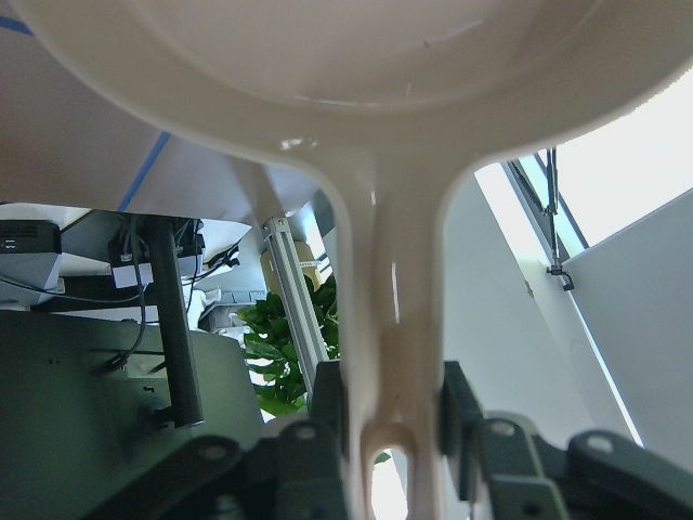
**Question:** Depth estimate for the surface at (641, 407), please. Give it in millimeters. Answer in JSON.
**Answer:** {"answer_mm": 1532}

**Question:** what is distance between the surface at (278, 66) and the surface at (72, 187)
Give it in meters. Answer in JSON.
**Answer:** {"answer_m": 0.47}

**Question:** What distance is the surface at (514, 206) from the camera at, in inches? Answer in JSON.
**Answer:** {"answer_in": 70}

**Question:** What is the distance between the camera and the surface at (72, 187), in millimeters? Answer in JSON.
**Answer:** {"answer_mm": 557}

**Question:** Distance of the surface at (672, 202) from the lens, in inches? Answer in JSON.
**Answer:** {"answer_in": 57}

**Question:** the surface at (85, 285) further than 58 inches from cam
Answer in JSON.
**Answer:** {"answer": false}

